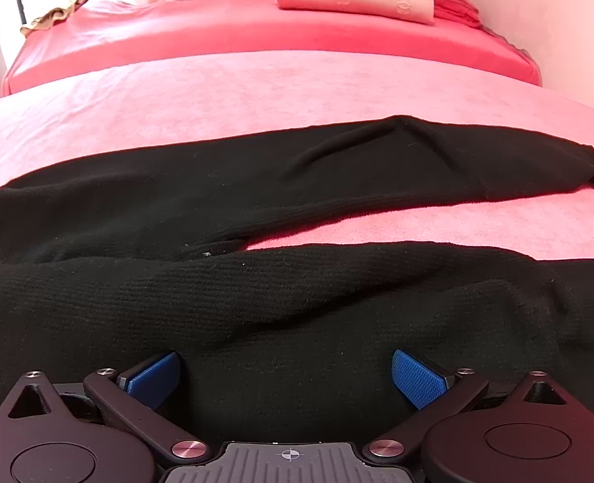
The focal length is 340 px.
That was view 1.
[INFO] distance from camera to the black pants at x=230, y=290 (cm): 14.6
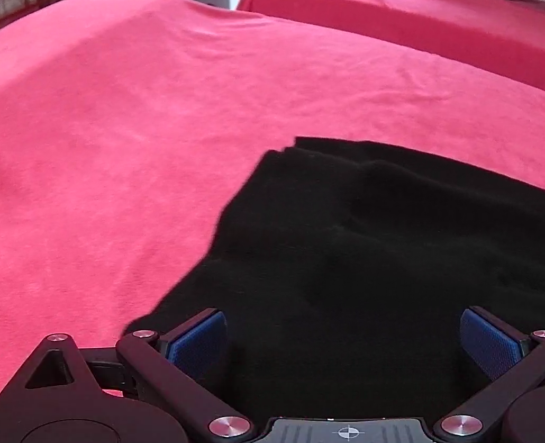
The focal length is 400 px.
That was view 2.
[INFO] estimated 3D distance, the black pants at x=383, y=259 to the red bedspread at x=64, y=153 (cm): 30.6
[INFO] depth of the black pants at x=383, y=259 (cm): 21.3
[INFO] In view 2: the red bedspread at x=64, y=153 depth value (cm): 34.1
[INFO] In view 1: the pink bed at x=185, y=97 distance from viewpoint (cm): 36.5
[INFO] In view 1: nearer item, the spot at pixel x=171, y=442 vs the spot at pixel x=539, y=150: spot at pixel x=171, y=442
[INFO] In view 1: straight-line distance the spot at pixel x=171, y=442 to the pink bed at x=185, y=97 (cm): 39.1
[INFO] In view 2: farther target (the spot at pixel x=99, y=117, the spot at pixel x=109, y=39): spot at pixel x=109, y=39
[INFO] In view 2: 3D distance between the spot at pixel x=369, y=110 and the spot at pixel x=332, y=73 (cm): 9.3
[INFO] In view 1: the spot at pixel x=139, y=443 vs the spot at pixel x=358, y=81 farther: spot at pixel x=358, y=81
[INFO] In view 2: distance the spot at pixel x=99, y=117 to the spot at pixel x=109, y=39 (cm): 13.7
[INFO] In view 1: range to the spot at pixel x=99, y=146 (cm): 30.0
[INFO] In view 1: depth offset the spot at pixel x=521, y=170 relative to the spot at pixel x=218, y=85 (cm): -10.9
